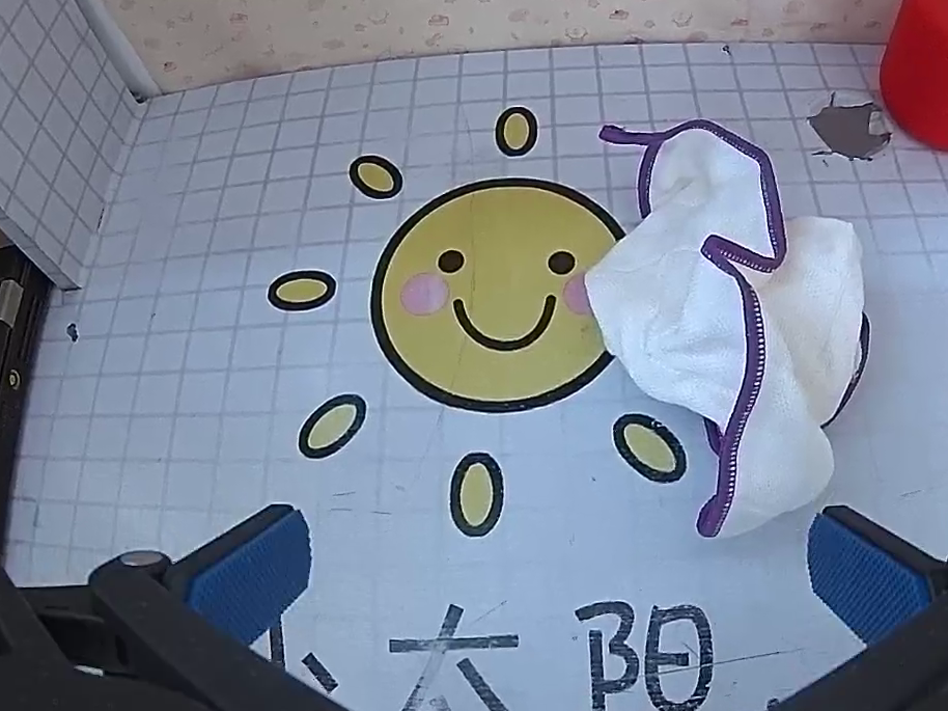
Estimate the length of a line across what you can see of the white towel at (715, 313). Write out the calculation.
Physical size ≈ 9.9 cm
Edge pixels: (623, 368), (854, 233)
Size in the image = √((854 - 623)² + (368 - 233)²) = 268 px
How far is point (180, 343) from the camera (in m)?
0.328
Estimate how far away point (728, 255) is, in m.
0.251
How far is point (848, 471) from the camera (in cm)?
28.4
